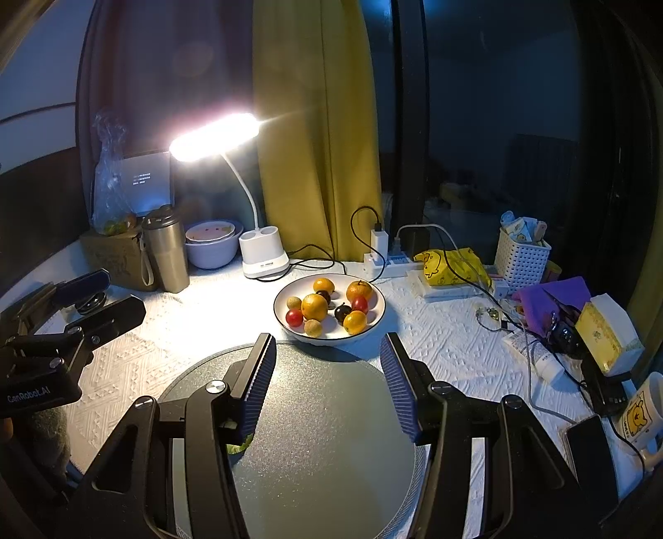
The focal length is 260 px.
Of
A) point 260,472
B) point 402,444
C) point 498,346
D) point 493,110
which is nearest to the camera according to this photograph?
point 260,472

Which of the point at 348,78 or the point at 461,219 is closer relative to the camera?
the point at 348,78

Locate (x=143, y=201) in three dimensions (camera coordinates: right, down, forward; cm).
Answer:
(-45.6, -17.3, 49.1)

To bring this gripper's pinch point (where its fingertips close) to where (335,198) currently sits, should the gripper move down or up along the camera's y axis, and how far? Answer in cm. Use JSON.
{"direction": "up", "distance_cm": 18.8}

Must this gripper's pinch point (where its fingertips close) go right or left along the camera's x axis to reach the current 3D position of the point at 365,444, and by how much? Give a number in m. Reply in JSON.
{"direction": "right", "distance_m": 0.037}

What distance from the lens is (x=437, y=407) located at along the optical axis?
6.9 cm

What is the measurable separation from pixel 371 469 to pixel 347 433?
0.051 m

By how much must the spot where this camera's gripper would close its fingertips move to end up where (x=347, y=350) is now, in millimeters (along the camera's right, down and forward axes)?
(25, 74, 215)

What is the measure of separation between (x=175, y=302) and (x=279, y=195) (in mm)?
312

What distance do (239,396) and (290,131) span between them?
0.472m

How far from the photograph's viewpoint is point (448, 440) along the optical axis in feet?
0.169

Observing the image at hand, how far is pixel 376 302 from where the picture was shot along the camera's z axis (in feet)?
1.375

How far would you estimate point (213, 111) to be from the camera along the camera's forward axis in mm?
460

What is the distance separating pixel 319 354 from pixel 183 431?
287 mm

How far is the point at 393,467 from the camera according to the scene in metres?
0.191

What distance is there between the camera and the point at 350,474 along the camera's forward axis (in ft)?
0.614

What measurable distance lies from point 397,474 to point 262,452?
0.137 m

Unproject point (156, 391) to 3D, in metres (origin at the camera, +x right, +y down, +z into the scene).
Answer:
(-0.231, 0.162, 0.258)

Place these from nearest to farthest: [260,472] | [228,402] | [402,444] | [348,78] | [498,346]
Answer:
1. [228,402]
2. [260,472]
3. [402,444]
4. [498,346]
5. [348,78]

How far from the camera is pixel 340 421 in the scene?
245mm

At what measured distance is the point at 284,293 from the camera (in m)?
0.431

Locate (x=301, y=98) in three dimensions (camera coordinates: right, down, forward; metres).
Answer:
(-0.048, -0.310, 0.382)

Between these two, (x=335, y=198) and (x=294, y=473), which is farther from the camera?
(x=335, y=198)

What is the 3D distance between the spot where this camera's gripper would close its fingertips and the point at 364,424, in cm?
17.4

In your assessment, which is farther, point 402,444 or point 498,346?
point 498,346

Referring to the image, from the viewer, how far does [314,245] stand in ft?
1.968

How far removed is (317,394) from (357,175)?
393mm
